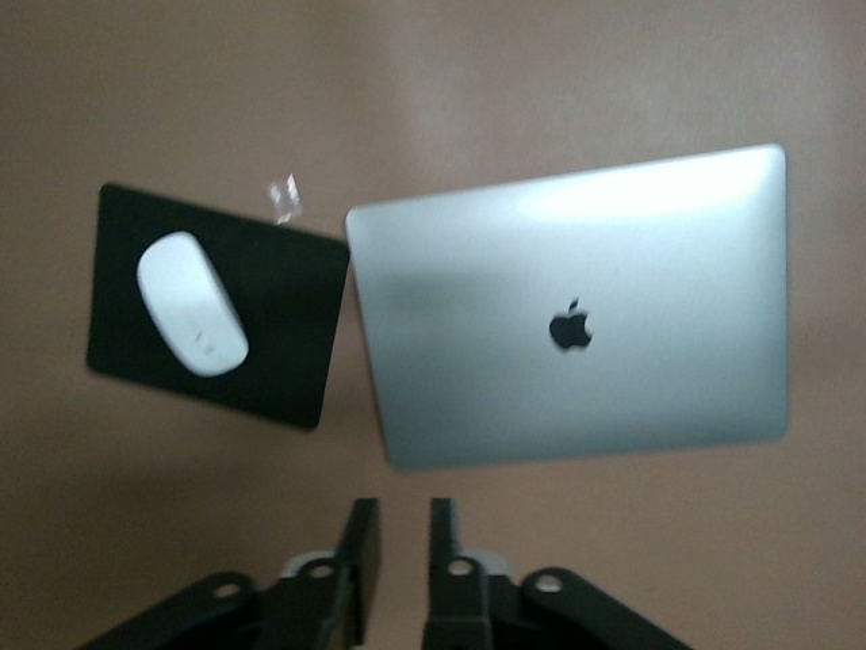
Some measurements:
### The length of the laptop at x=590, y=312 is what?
0.302 m

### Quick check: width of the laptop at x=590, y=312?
0.209 m

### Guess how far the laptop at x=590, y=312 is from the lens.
0.381 m

